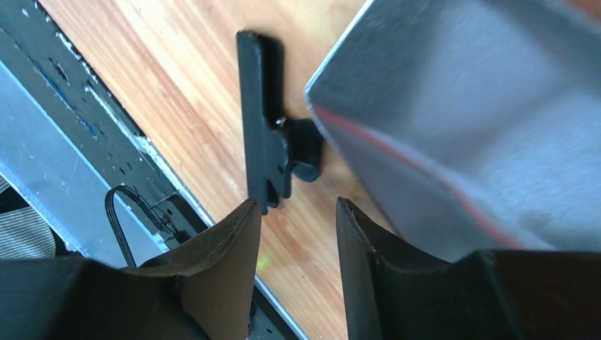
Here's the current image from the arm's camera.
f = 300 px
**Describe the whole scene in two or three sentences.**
A small black plastic piece lies on a light brown wood-grain surface, with two dark gripper fingers reaching in from the bottom. To the right is a large grey object with a reddish stripe along its side. On the left is a pale blue area with a dark border, along with a thin black wire.

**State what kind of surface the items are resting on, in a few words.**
A light brown wood-grain surface

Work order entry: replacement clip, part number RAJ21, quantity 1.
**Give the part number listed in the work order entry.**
The part number listed is RAJ21.

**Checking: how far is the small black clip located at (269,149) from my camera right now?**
14.3cm

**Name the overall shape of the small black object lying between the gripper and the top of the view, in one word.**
Elongated

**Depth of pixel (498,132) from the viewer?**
10.0cm

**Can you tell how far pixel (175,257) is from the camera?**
7.8cm

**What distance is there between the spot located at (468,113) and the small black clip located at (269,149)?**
8.2cm

